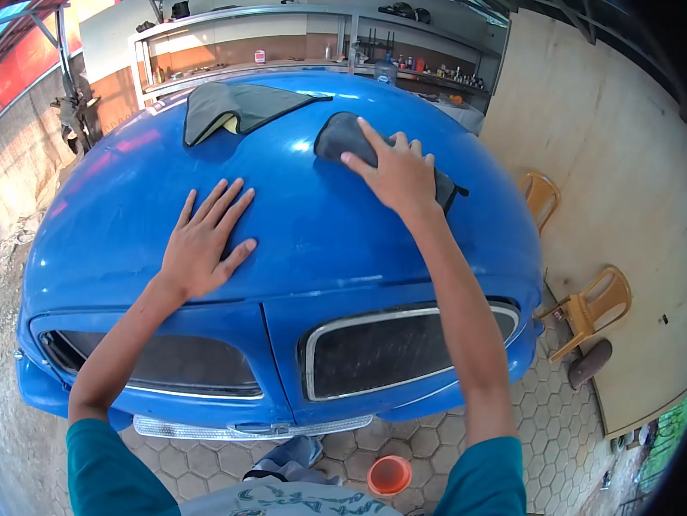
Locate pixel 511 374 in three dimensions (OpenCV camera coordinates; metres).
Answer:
(0.838, 0.542, 0.999)

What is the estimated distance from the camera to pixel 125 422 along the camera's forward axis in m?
0.909

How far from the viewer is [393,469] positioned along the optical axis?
3.344ft

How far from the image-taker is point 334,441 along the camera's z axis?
3.973 ft

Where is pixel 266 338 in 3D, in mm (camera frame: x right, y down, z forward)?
(-113, 119, 365)

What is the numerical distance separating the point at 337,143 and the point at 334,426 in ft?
4.014

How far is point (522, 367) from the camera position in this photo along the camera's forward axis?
102.2 cm

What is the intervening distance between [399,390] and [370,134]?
2.147 feet

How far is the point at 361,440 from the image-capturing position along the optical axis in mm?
1227

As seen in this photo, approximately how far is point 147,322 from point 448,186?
456mm

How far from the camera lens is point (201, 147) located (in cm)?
36.1

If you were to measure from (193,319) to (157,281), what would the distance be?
81mm

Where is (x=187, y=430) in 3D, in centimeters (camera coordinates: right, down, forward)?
(-75.4, 86.5, 93.7)

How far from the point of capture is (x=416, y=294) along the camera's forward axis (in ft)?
1.324

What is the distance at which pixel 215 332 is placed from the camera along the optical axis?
33.8cm

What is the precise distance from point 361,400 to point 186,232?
0.609 metres

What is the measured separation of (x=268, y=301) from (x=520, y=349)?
1.200 metres

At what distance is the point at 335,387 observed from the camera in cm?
55.0
